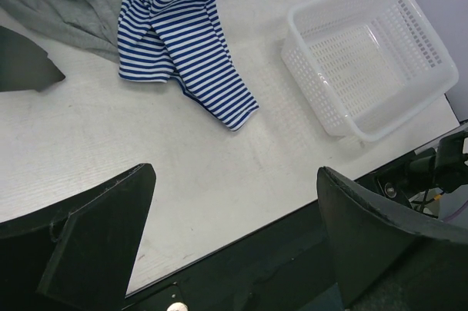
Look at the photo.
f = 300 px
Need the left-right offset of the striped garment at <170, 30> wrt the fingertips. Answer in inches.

left 4.2 inches

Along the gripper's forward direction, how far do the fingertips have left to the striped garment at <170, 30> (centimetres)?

31.2 centimetres

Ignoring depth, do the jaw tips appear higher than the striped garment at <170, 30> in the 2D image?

no

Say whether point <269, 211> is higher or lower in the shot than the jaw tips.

lower

